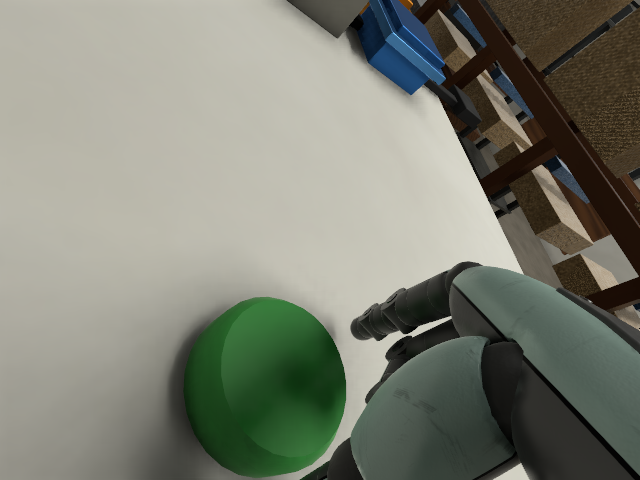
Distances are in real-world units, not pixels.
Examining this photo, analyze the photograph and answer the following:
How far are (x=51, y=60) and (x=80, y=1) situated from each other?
53 mm

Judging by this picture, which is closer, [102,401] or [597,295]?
[102,401]

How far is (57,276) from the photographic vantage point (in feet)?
0.407

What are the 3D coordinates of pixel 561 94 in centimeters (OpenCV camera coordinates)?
(73.3, -44.2, 115.2)

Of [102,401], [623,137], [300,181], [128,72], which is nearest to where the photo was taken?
[102,401]

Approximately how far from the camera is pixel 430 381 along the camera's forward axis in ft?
0.240

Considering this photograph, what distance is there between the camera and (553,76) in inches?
46.59

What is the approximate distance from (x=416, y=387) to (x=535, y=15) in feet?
5.258

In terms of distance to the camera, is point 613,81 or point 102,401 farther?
point 613,81

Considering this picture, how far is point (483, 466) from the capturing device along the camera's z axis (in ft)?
0.222

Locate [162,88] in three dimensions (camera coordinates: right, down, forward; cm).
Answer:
(-8.3, -8.0, 20.0)

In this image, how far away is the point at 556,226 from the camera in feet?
4.201

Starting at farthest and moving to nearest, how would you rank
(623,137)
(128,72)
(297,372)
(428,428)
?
(623,137), (128,72), (297,372), (428,428)

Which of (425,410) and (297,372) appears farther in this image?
(297,372)

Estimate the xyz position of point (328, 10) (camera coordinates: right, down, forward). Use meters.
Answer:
(0.009, -0.238, 0.393)

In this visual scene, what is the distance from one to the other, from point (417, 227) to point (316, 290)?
148 mm

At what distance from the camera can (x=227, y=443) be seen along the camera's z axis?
11.8cm

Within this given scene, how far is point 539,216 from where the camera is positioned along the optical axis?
1.316 m

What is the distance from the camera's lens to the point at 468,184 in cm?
47.1

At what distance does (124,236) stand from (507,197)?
13.811 ft

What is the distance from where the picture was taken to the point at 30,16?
0.553 feet

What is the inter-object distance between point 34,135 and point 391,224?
0.724 feet

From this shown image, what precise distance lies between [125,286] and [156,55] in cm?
14.2
